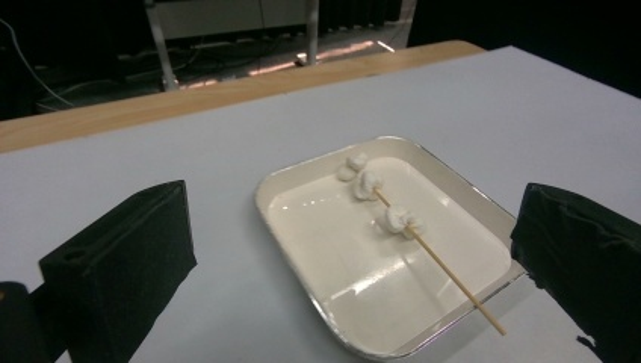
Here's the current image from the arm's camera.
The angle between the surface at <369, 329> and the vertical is 88°.
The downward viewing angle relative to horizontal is 43°.
